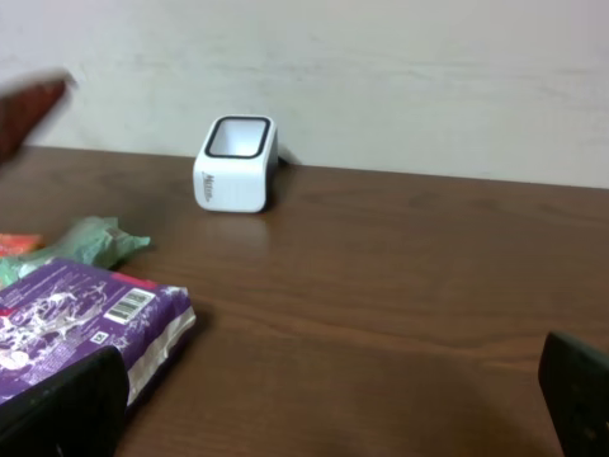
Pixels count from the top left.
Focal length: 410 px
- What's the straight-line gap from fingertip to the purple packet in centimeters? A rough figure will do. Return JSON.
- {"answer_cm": 23}
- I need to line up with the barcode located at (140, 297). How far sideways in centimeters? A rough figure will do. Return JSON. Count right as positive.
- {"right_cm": -13}
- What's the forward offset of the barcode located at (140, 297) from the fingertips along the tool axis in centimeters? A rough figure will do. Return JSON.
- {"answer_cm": 16}
